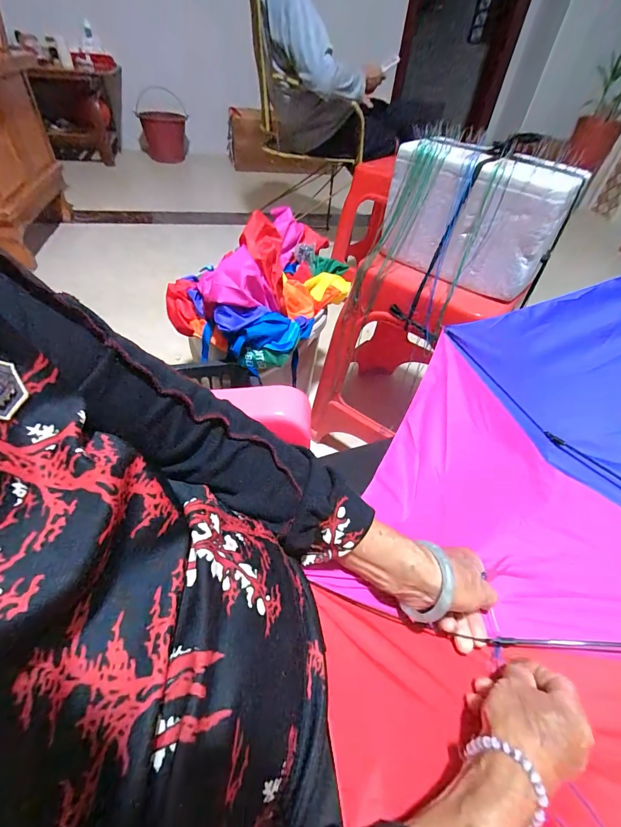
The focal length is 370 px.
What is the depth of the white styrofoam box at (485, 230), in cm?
66.8
